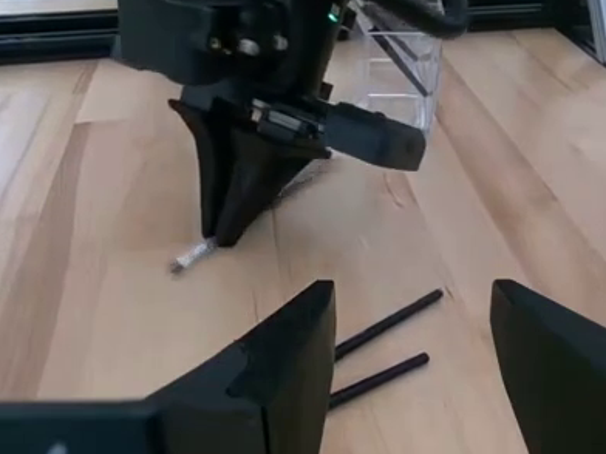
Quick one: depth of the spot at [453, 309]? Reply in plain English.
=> I'd estimate 9.9 inches.
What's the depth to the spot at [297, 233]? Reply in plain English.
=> I'd say 11.8 inches.
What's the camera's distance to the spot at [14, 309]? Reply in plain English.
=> Around 10.7 inches.
